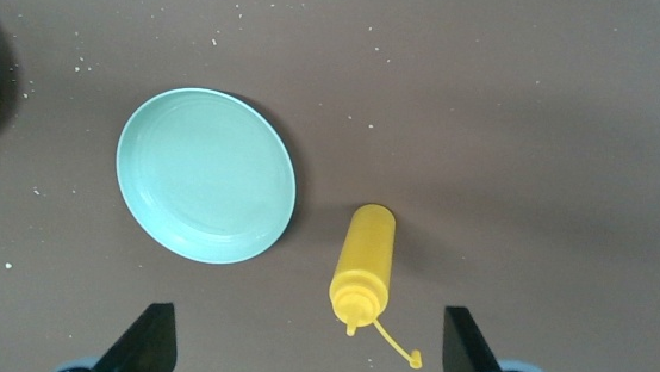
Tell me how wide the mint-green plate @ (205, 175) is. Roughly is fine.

20 cm

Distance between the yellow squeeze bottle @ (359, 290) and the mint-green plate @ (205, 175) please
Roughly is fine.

24 cm

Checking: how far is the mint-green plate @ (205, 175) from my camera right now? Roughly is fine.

51 cm

